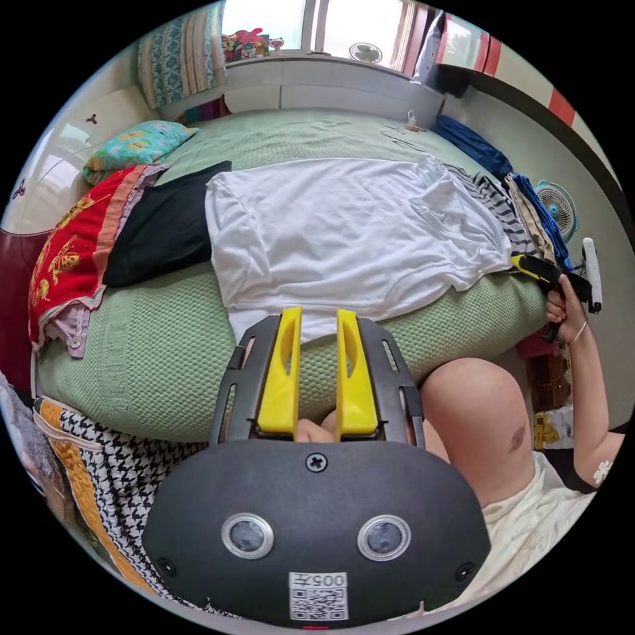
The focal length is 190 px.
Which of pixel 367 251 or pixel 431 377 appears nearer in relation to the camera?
pixel 431 377

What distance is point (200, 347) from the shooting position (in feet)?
0.605

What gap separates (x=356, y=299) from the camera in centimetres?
22.3

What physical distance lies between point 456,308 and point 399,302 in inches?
3.82

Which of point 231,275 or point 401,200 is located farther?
point 401,200

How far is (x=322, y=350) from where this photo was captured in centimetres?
20.2

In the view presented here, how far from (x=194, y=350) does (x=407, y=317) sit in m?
0.260

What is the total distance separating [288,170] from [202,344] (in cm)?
35.1

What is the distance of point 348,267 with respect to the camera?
23.3 centimetres

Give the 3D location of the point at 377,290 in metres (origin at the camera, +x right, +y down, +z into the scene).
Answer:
(0.072, -0.038, 0.224)

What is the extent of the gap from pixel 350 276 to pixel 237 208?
180 millimetres

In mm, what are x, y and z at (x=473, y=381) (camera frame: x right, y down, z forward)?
(175, 69, 160)

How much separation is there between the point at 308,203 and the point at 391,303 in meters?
0.196

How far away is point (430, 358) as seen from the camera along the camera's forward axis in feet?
0.695

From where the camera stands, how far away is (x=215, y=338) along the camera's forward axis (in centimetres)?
19.0

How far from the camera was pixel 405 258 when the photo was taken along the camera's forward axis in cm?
23.8

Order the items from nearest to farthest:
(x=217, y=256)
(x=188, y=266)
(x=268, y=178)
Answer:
(x=217, y=256), (x=188, y=266), (x=268, y=178)

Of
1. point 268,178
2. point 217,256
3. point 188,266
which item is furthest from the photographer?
point 268,178

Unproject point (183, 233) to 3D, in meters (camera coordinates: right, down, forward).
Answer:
(-0.201, -0.128, 0.212)

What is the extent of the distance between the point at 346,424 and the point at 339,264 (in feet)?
0.668

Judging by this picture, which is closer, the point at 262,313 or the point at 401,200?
the point at 262,313

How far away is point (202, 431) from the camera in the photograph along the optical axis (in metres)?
0.175

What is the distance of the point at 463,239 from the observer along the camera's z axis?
0.258 meters
